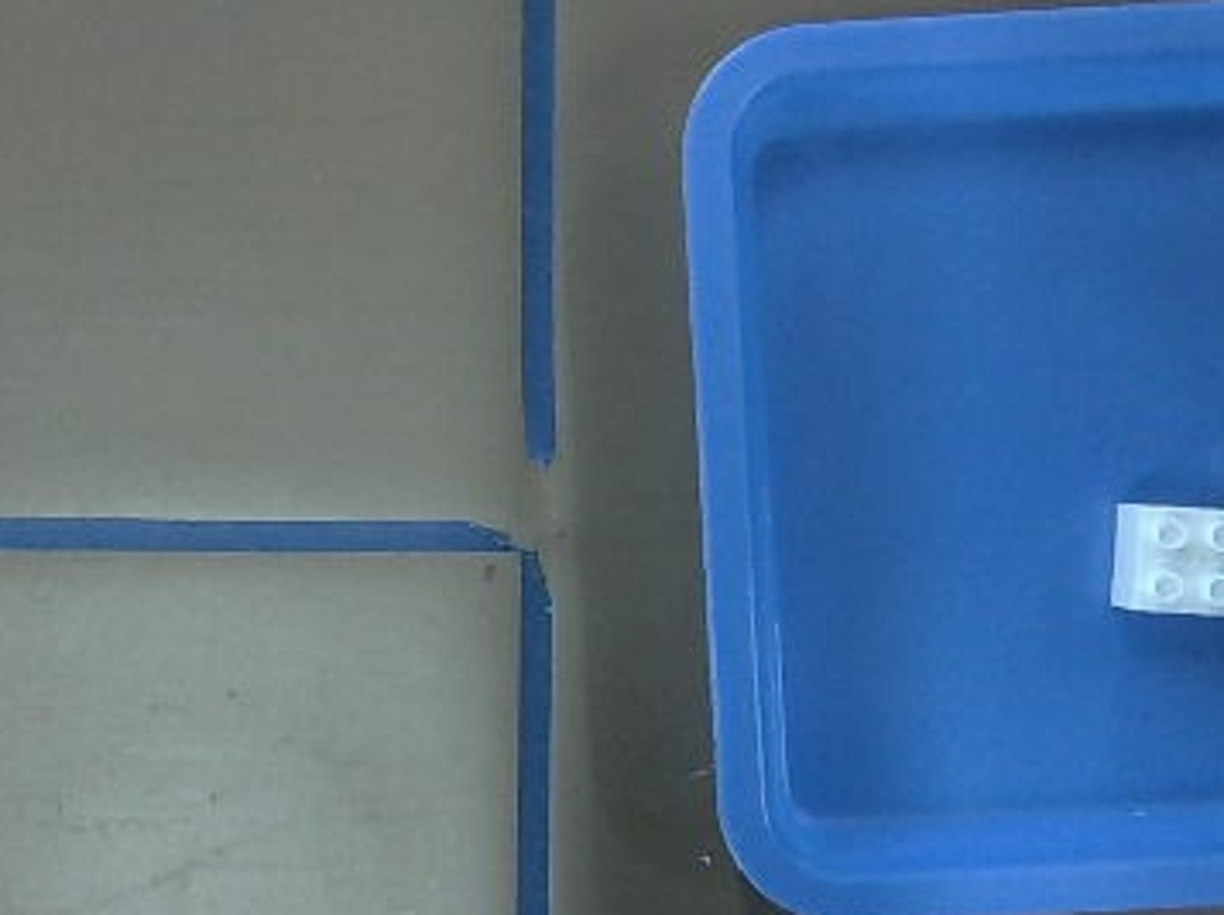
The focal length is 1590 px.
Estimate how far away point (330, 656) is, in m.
0.505
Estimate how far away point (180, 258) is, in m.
0.506
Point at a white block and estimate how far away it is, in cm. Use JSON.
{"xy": [1181, 556], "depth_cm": 47.8}
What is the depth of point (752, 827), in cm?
47.1
